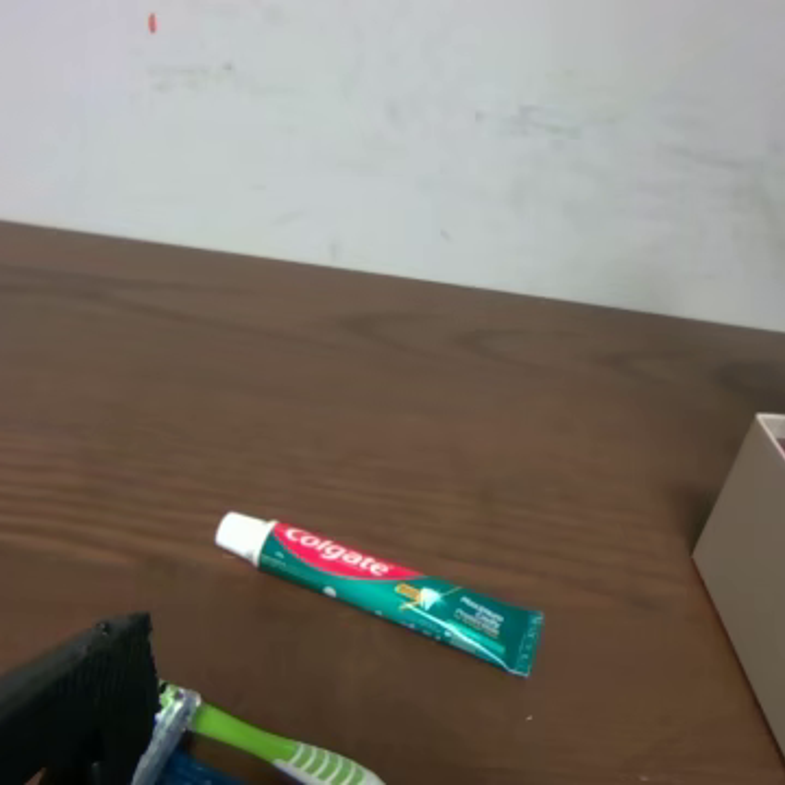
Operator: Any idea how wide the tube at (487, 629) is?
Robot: ~22 millimeters.
